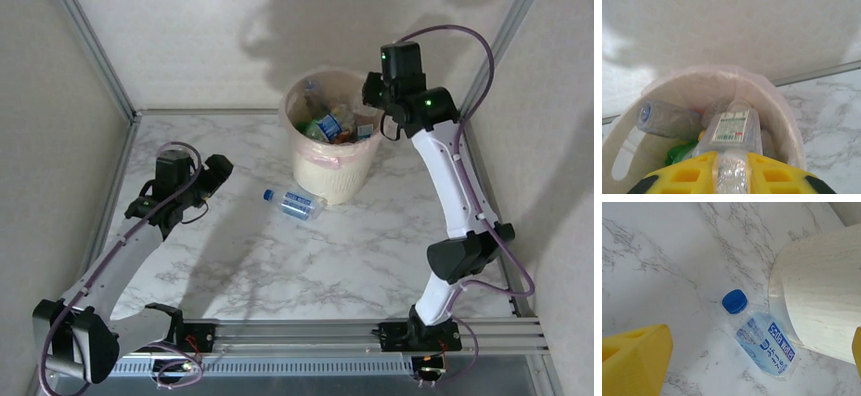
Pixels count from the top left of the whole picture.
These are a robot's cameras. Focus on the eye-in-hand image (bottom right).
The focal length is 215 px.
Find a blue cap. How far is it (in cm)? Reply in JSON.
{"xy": [734, 301], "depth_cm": 28.5}
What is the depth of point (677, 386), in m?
0.26
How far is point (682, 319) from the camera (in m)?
0.27
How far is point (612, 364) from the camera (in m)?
0.06
